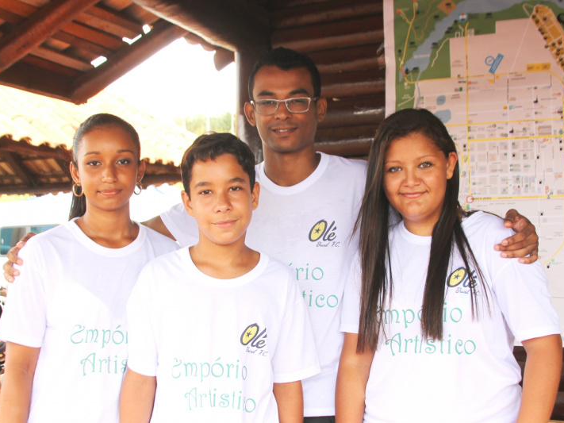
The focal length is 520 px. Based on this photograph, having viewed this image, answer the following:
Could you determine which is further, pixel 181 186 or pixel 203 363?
pixel 181 186

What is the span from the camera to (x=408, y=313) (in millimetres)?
1871

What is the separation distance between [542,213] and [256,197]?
1.87 metres

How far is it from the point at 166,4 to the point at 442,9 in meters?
1.66

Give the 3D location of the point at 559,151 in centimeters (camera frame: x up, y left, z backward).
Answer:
(35, -159, -300)

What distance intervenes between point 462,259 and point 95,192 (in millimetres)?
1409

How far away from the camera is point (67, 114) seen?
696 cm

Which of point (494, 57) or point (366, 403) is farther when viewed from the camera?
point (494, 57)

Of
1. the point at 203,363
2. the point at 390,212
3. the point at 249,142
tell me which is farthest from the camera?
the point at 249,142

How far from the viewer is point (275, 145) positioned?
2.36 metres

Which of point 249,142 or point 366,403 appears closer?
point 366,403

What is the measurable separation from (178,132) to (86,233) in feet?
25.5

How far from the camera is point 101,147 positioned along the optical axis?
208 cm

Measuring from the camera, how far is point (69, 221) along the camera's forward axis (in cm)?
215

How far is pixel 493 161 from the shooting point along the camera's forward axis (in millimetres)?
3122

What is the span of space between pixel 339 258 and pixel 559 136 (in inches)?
67.1

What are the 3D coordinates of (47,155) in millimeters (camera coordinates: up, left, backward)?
(615, 2556, -5705)

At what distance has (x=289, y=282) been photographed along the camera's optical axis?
191 cm

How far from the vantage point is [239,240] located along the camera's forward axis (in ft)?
6.44

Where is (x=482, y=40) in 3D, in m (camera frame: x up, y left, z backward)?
(1.01, -1.19, -3.10)

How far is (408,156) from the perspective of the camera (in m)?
1.96

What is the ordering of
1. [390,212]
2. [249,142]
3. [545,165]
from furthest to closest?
[249,142], [545,165], [390,212]

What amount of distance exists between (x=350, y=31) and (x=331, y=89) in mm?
461
